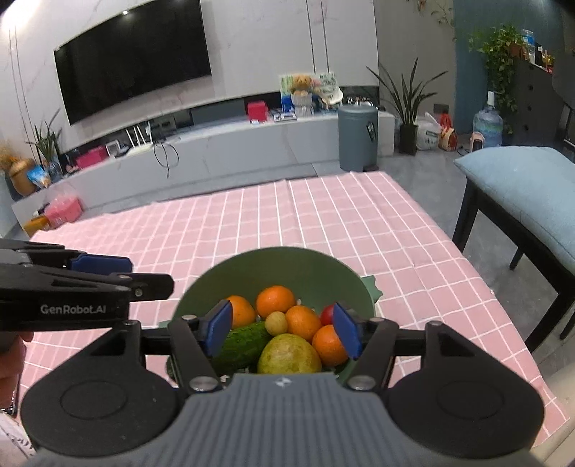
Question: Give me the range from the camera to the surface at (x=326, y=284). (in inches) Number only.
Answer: 11.7

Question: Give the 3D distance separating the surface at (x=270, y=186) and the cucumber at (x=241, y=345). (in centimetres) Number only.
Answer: 44.9

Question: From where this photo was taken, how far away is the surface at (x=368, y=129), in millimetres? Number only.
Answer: 1390

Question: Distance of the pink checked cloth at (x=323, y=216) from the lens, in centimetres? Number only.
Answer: 49.7

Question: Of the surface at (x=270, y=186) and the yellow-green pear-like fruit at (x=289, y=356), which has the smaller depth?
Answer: yellow-green pear-like fruit at (x=289, y=356)

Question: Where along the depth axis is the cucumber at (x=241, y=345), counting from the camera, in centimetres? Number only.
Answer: 23.3

